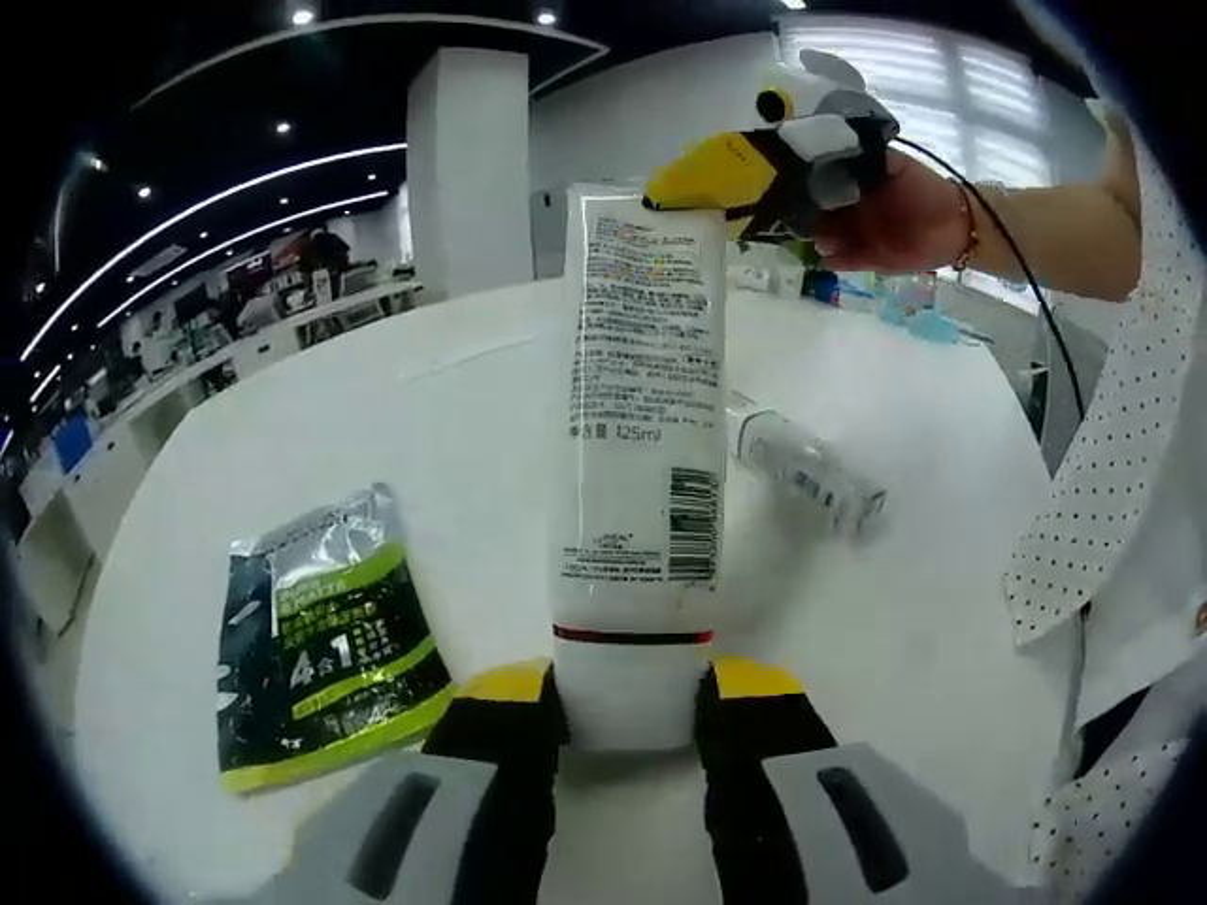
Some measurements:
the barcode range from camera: 10 centimeters
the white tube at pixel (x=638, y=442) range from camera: 10 centimeters
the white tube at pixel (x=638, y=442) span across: 4 centimeters
